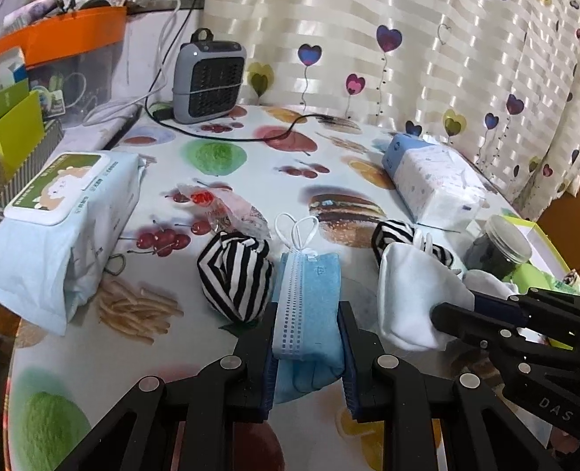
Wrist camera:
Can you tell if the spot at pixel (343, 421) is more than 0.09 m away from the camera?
yes
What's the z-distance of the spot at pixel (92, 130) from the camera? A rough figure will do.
34 cm
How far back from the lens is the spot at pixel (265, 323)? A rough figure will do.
10 cm
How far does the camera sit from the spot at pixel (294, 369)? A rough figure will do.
10 cm
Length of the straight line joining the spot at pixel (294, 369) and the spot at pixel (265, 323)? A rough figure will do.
2 cm
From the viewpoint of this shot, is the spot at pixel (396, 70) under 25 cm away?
no
